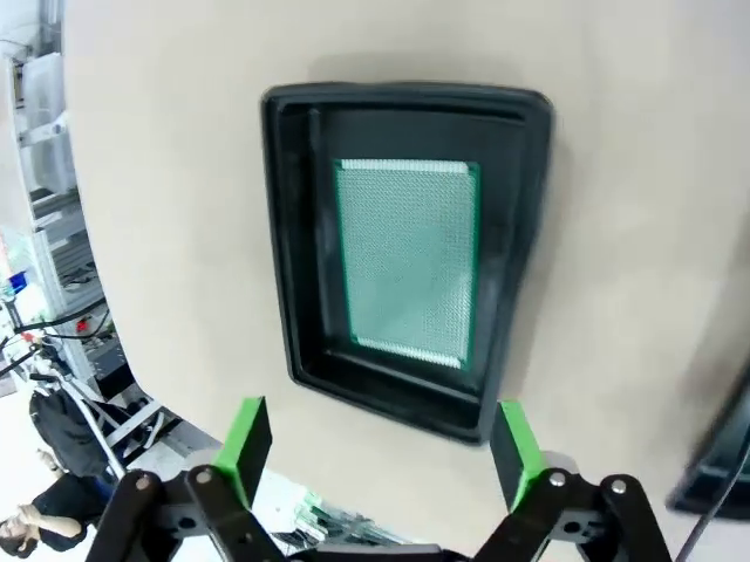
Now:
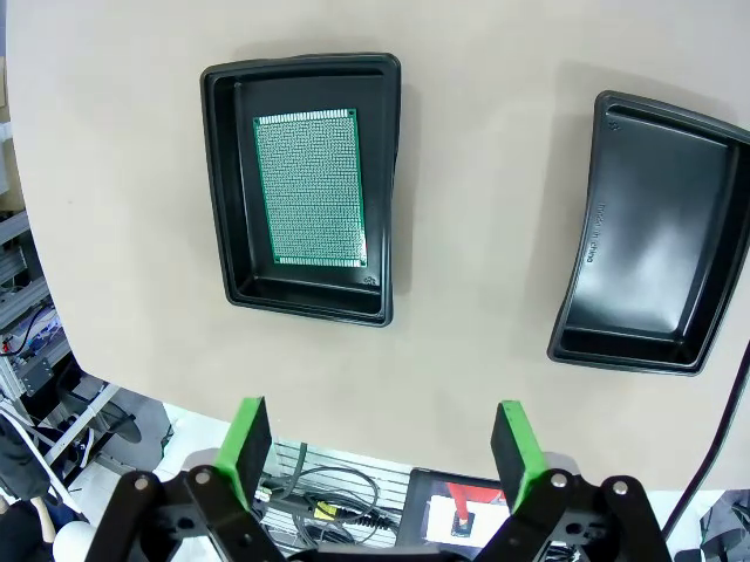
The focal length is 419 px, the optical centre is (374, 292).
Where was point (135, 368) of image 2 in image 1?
[192, 402]
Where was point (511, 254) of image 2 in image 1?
[654, 381]
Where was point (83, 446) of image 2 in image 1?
[150, 428]
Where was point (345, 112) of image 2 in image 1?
[463, 167]
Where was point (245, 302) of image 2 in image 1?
[310, 384]
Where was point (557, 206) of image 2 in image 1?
[724, 330]
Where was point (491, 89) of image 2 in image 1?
[670, 158]
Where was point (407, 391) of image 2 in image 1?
[491, 501]
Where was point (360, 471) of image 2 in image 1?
hidden
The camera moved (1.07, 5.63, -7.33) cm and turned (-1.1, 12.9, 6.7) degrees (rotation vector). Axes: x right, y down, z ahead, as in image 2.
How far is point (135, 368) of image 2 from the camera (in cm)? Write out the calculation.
In image 1: (192, 402)
Lens distortion: too large to triangulate
Depth ≈ 47.5 cm
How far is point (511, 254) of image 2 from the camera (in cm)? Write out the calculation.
In image 1: (654, 381)
Lens distortion: too large to triangulate
Depth ≈ 29.0 cm
